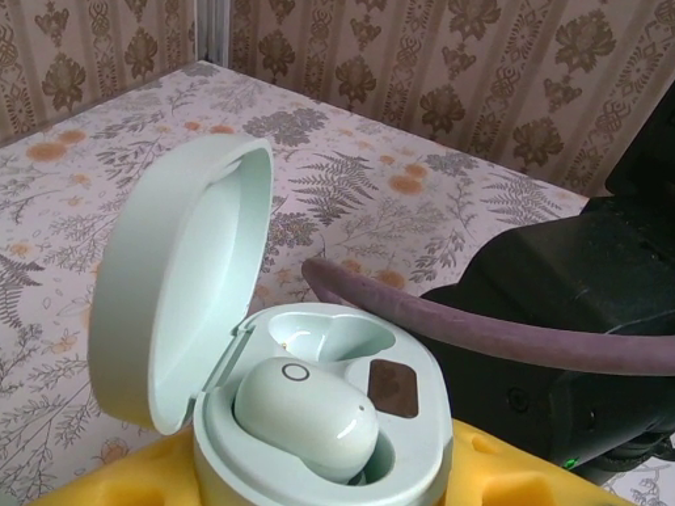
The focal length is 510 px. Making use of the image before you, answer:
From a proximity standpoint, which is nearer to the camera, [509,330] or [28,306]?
[509,330]

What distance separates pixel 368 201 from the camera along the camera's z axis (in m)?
0.582

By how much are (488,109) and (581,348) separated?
68.7cm

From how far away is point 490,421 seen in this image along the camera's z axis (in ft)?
0.427

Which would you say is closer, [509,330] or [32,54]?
[509,330]

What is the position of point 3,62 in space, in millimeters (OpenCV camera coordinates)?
(-372, -212, 550)

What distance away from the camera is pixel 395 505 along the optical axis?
0.218ft

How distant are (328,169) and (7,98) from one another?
38.1 cm

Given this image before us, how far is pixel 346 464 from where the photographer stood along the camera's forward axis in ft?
0.232

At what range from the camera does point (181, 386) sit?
0.311 ft

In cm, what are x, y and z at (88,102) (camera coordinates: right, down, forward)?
(-34.0, -20.5, 68.2)

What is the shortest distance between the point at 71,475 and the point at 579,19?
0.699 meters

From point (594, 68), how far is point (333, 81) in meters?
0.364

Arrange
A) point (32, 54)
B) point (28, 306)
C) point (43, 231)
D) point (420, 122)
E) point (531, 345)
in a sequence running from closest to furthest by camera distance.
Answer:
point (531, 345), point (28, 306), point (43, 231), point (32, 54), point (420, 122)

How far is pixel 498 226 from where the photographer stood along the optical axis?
58.7cm

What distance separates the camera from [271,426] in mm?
71

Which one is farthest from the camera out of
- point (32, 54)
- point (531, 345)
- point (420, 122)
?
point (420, 122)

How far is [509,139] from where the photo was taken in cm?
74.1

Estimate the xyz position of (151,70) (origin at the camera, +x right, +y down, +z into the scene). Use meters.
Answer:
(-0.283, -0.278, 0.768)

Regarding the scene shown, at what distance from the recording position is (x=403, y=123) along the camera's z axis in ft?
2.617

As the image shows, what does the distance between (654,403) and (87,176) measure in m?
0.539

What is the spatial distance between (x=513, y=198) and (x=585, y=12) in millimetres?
233

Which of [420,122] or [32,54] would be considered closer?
[32,54]
